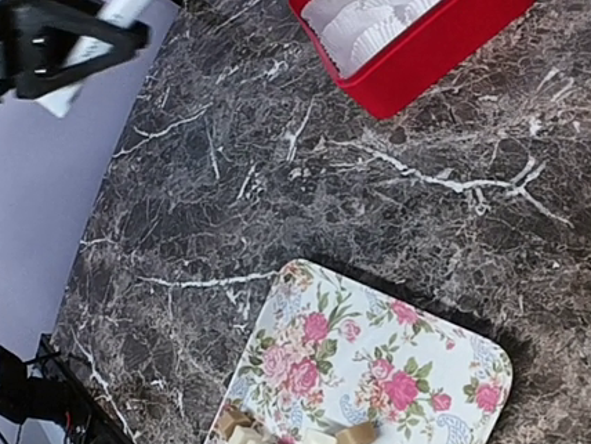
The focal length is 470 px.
Next, the distance between point (432, 205) and point (144, 123). (in cm) A rough figure will do. Write numbers in words.

fifty-six centimetres

For this image, is the camera closer to point (144, 123) or not, when compared with point (432, 205)?

no

Compare the depth of point (524, 202) and point (60, 125); which is closer to the camera?

point (524, 202)

Is point (448, 410) more distant from the camera than 40 centimetres?

no

How far off is point (448, 410) from point (524, 202), in cm? A rough figure will do. Write numbers in words.

fourteen centimetres

